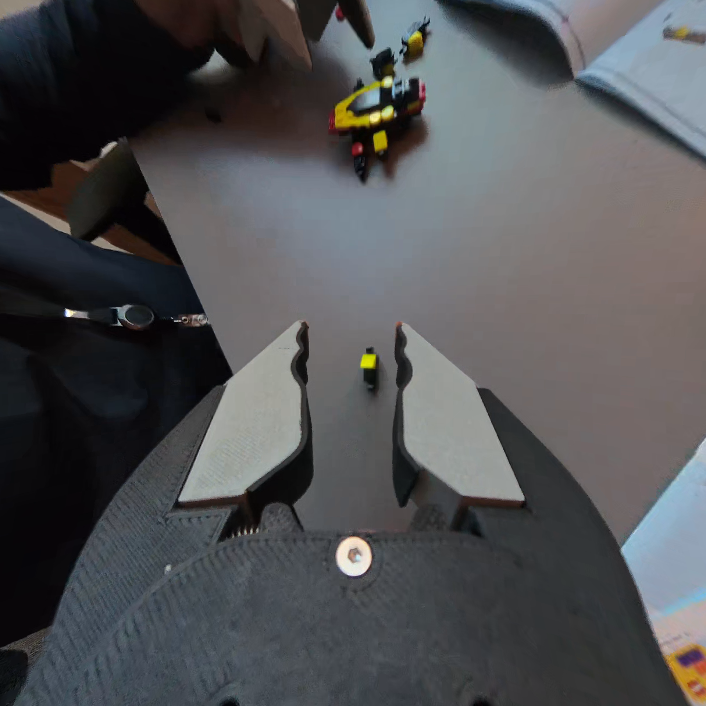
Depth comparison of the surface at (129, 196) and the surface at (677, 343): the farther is the surface at (129, 196).
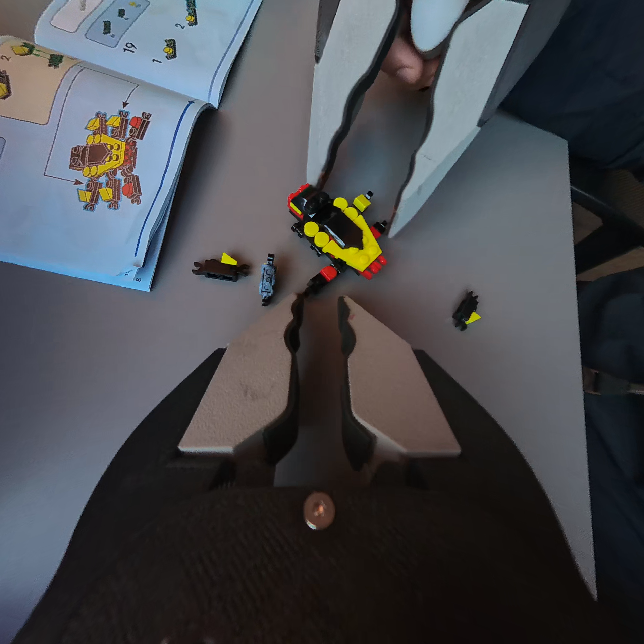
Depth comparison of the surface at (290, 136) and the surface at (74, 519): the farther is the surface at (290, 136).
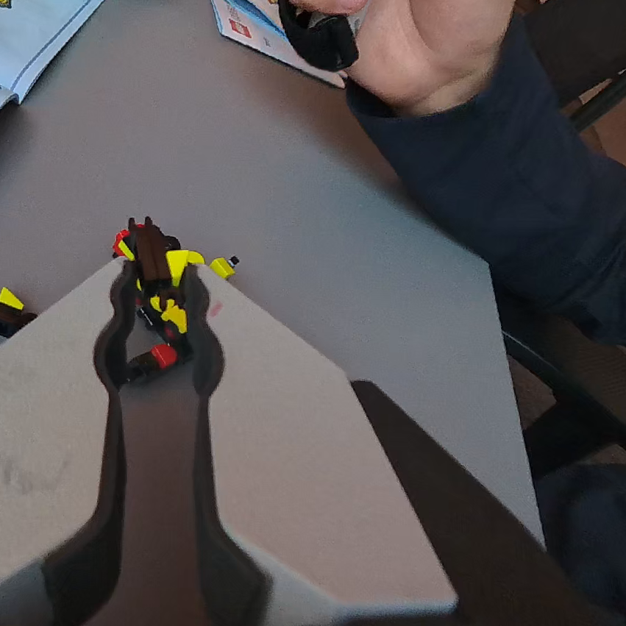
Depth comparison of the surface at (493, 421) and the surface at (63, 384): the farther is the surface at (493, 421).
